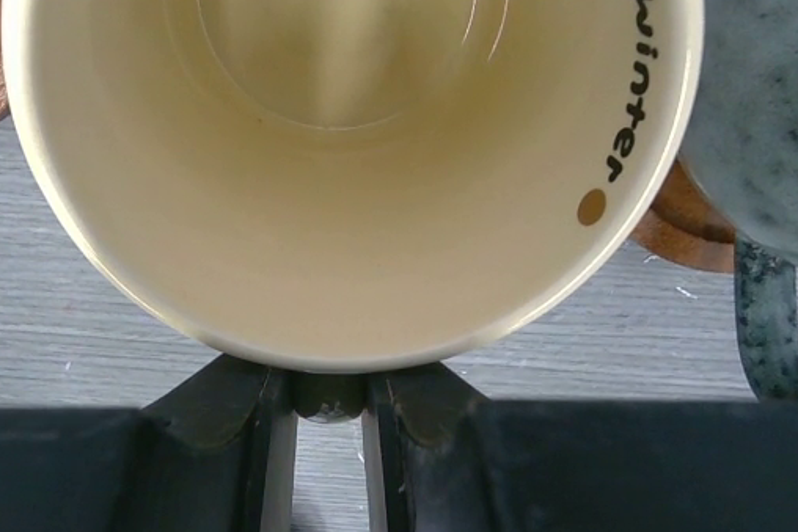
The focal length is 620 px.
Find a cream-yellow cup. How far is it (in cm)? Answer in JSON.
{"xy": [347, 88], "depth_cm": 15.5}
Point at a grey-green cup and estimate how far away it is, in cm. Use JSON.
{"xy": [787, 88], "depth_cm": 10.4}
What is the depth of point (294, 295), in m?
0.10
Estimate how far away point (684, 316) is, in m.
0.20
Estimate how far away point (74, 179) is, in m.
0.08
